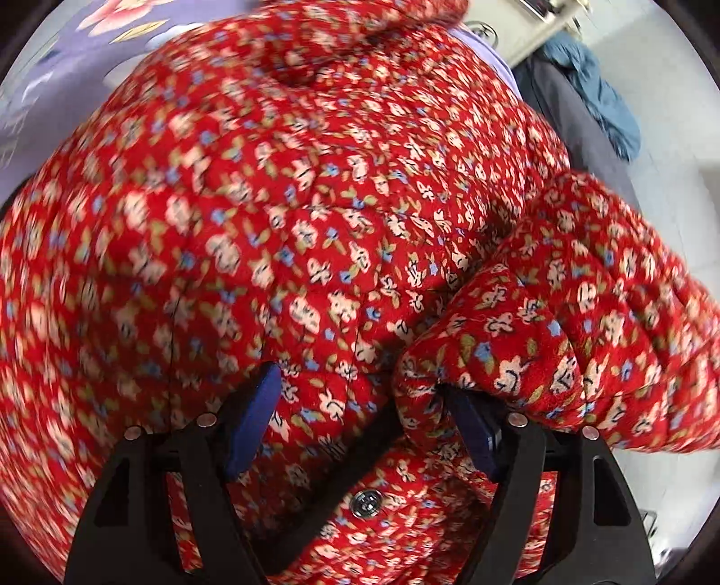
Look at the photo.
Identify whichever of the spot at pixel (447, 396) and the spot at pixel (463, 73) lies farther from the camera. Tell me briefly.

That would be the spot at pixel (463, 73).

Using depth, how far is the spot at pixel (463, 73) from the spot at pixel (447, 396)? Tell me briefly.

It's about 22.1 cm.

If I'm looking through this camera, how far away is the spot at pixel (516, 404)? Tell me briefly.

Looks like 7.4 cm.

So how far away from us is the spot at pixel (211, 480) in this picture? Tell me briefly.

It's about 4.8 cm away.

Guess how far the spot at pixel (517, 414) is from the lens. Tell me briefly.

Depth: 6.9 cm.

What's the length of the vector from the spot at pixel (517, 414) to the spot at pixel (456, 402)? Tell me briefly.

Straight line: 2.2 cm.

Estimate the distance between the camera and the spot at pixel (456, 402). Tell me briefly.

About 8.4 cm.

